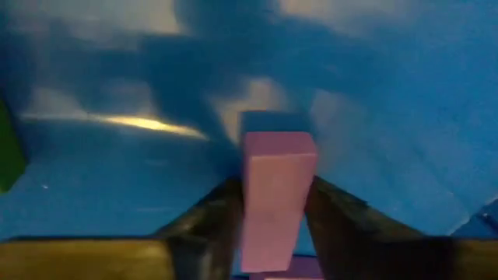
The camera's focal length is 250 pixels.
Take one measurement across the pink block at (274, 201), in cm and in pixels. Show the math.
Physical span ≈ 2.4 cm
Opposite edges: (244, 201), (304, 202)
Span in pixels = √((304 − 244)² + (202 − 201)²) = 60 px
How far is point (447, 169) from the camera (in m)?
0.117
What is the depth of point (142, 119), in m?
0.089
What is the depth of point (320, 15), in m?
0.075
